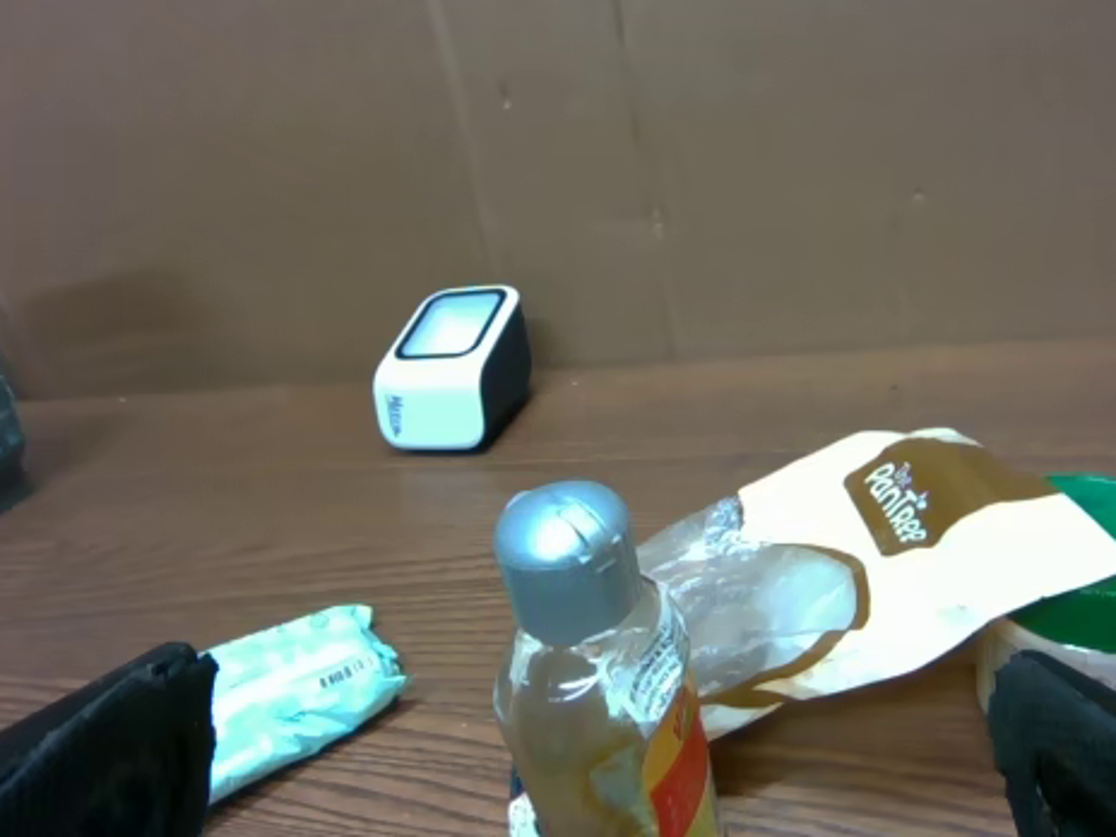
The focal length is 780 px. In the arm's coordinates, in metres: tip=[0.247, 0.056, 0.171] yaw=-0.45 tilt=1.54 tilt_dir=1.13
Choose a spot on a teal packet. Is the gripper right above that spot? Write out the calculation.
Teal packet: pixel (309, 677)
Spot straight below the gripper: below the image
Offset right in the image: about -0.172 m
Offset up in the image: about 0.186 m
Image right, in the arm's axes = (cos(yaw), sin(yaw)) = (cos(-0.45), sin(-0.45)) = (0.900, -0.435)
Image up, in the arm's axes = (-sin(yaw), cos(yaw)) = (0.435, 0.900)
Move = offset right * image right + offset up * image up = -0.172 * (0.900, -0.435) + 0.186 * (0.435, 0.900) = (-0.074, 0.242) m
Target = tip + move = (0.247, 0.056) + (-0.074, 0.242) = (0.173, 0.298) m
Distance to move = sqrt((-0.074)^2 + 0.242^2) = 0.253 m
Lined up (within 0.02 m)? 0.253 >= 0.02, so no
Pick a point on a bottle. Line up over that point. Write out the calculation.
Bottle: pixel (592, 691)
Spot straight below the gripper: below the image
Offset right in the image: about -0.018 m
Offset up in the image: about 0.059 m
Image right, in the arm's axes = (cos(yaw), sin(yaw)) = (cos(-0.45), sin(-0.45)) = (0.900, -0.435)
Image up, in the arm's axes = (-sin(yaw), cos(yaw)) = (0.435, 0.900)
Move = offset right * image right + offset up * image up = -0.018 * (0.900, -0.435) + 0.059 * (0.435, 0.900) = (0.009, 0.061) m
Target = tip + move = (0.247, 0.056) + (0.009, 0.061) = (0.256, 0.117) m
Distance to move = sqrt(0.009^2 + 0.061^2) = 0.062 m
Already lined up (within 0.02 m)? 0.062 >= 0.02, so no
